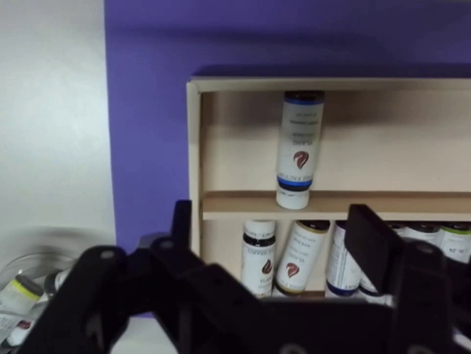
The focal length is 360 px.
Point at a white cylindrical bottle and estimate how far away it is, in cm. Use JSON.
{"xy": [302, 112], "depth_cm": 22.1}
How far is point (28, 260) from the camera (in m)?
0.286
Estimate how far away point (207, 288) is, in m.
0.091
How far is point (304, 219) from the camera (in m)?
0.250
